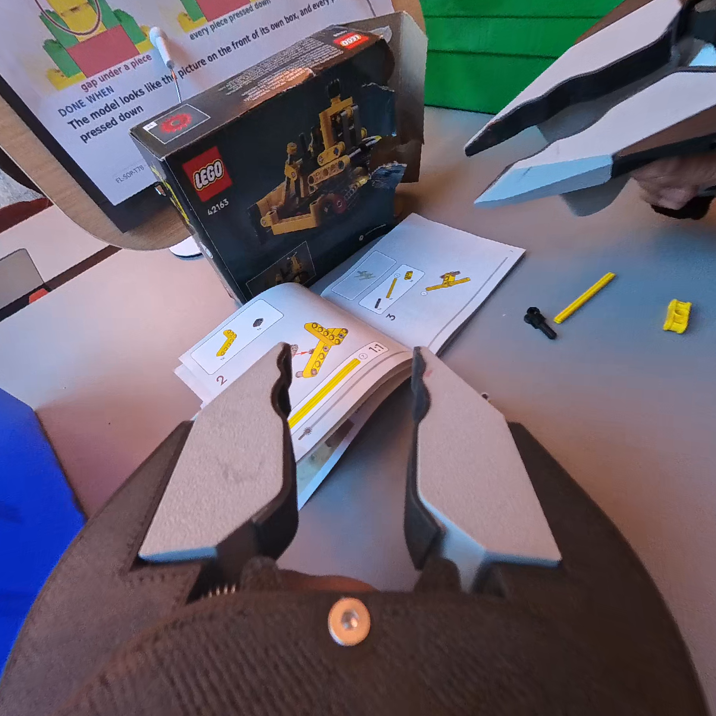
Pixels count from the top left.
I need to know which of the spot at pixel (79,238) and the spot at pixel (94,495) is farther from the camera.
Answer:
That's the spot at pixel (79,238).
Can you tell how far the thin yellow axle at (584,297) is from the camera? [cm]
Answer:
23 centimeters.
Answer this for the image: the spot at pixel (10,318) closer to the camera than the spot at pixel (399,295)? True or false?
Answer:
false
What depth would a depth sensor at the camera report for the spot at pixel (144,270)? [cm]
Answer:
It's about 33 centimeters away.
What's the depth to the spot at pixel (387,425)? [cm]
Answer:
20 centimeters, roughly.
Guess how far the spot at pixel (1,470) is from the lens. [cm]
Answer:
I'd estimate 16 centimeters.
Next, the distance between the spot at pixel (144,270) and the thin yellow axle at (584,297). [cm]
Answer:
I get 36 centimeters.
